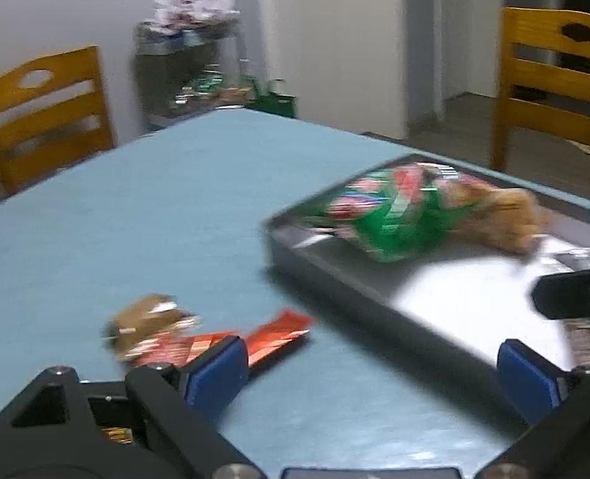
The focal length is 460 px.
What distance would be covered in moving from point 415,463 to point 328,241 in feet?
0.68

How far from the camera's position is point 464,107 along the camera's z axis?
300.7 cm

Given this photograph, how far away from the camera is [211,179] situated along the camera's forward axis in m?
0.56

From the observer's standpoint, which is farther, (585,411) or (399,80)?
(399,80)

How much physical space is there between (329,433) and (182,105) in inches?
56.51

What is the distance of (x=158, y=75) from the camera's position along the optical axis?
146.3cm

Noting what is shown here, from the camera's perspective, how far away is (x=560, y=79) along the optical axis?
0.95 meters

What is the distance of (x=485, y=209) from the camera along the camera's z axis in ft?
1.10

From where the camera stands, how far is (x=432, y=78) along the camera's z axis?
264.0cm

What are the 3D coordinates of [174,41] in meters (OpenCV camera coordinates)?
(-0.404, -0.621, 1.311)

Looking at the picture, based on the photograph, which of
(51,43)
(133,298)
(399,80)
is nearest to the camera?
(133,298)

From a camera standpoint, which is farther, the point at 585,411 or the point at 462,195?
the point at 462,195

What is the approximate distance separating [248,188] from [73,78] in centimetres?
102.9

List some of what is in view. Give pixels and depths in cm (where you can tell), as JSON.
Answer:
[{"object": "loose wrappers", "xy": [269, 338], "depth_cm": 29.7}, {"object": "dark bar", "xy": [587, 346], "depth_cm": 23.6}, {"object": "tray", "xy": [299, 248]}]

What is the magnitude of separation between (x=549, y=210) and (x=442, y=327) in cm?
15.5

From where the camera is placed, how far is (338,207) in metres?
0.35

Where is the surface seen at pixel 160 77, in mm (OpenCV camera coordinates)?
(-485, -555, 1459)

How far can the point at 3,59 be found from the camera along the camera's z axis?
1165mm
